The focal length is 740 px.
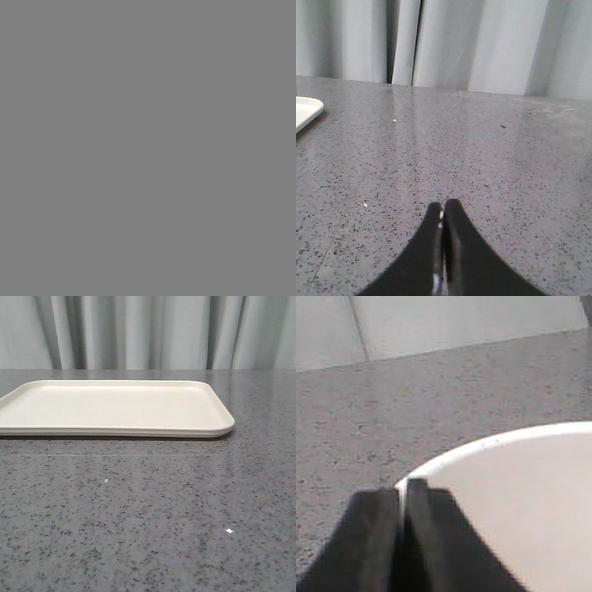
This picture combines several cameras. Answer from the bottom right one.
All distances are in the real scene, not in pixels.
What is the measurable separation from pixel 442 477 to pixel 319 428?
1.024ft

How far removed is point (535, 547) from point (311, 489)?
219 millimetres

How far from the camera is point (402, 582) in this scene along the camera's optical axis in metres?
0.111

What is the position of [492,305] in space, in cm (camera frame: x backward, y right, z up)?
(-62.4, 4.1, 11.7)

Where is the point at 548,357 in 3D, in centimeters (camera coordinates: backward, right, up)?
(-56.5, 7.9, 6.6)

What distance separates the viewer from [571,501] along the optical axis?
21.8 cm

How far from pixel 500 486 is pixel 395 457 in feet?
0.753

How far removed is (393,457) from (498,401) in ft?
0.316

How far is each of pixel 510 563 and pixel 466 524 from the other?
0.114 m

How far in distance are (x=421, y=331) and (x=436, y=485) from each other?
0.447m

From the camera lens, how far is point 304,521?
38.2 centimetres

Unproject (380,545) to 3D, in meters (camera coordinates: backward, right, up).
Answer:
(-0.101, -0.009, -0.013)

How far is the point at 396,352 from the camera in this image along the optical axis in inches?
25.33

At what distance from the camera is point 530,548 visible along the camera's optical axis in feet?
0.721

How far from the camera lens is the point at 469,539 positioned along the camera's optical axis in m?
0.102

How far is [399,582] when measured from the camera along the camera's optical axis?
109 mm

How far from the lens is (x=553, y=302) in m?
0.624

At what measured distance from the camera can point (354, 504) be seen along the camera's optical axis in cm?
11.4
